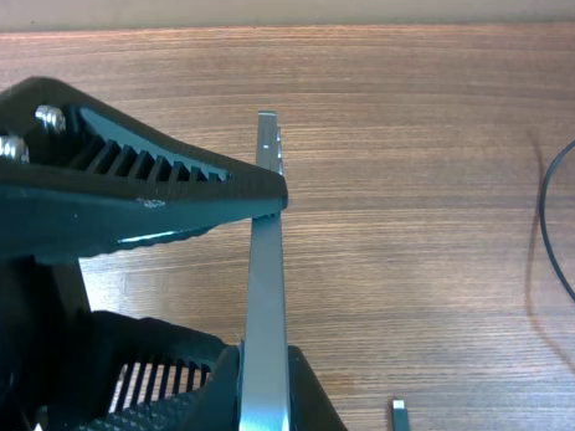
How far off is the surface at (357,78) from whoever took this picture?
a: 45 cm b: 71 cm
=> a: 45 cm
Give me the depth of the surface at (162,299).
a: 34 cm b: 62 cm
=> a: 34 cm
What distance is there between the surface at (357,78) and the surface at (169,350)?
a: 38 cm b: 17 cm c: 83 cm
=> a: 38 cm
